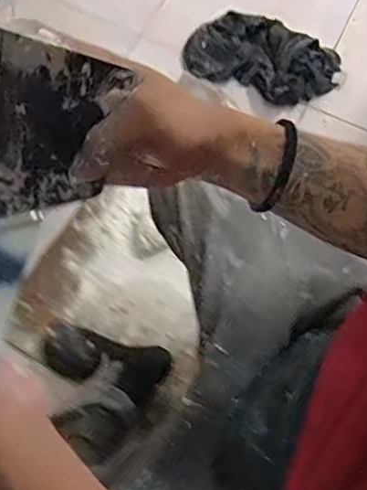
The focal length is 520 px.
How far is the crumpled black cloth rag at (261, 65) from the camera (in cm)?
113.9
